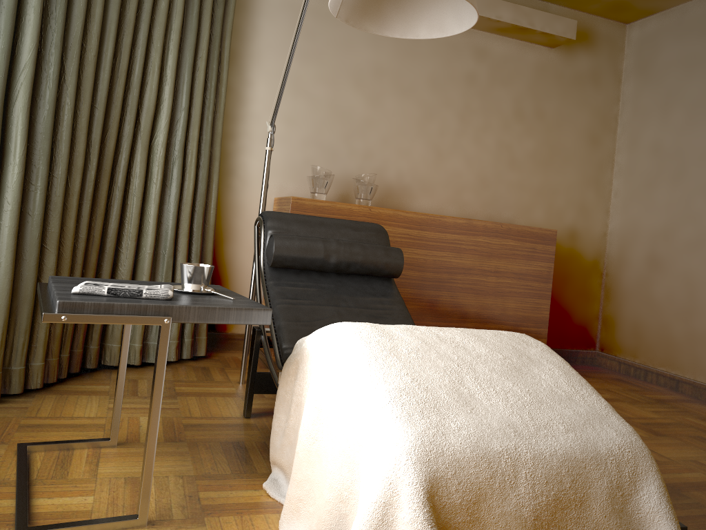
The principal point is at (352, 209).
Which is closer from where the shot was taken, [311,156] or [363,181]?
[363,181]

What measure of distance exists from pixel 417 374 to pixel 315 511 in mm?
401

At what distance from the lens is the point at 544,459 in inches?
46.7

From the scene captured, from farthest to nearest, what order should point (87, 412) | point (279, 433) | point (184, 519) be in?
point (87, 412)
point (279, 433)
point (184, 519)

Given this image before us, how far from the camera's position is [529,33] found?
3.99 m

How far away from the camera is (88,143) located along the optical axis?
8.30ft

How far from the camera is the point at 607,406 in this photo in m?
1.39

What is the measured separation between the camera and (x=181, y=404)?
2397 mm

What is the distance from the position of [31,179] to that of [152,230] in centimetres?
69

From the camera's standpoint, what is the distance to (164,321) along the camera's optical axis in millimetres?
1447

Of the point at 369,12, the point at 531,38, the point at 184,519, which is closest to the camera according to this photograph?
the point at 184,519

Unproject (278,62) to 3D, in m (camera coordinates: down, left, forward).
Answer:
(-0.87, 0.44, 3.58)

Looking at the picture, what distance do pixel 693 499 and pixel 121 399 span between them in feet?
6.13

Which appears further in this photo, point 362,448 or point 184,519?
point 184,519

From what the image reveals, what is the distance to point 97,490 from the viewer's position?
1592 millimetres

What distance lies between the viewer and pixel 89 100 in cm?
247

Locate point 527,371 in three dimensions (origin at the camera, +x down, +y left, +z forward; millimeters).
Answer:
(385, -416, 1454)

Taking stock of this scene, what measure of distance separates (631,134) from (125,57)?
3.38 m

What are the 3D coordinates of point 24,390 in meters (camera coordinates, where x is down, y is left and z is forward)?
(0.70, 1.27, 2.35)

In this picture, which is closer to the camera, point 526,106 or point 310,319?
point 310,319

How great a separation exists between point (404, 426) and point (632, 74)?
396 cm

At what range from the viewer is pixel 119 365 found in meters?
1.90

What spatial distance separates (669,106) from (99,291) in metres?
3.80
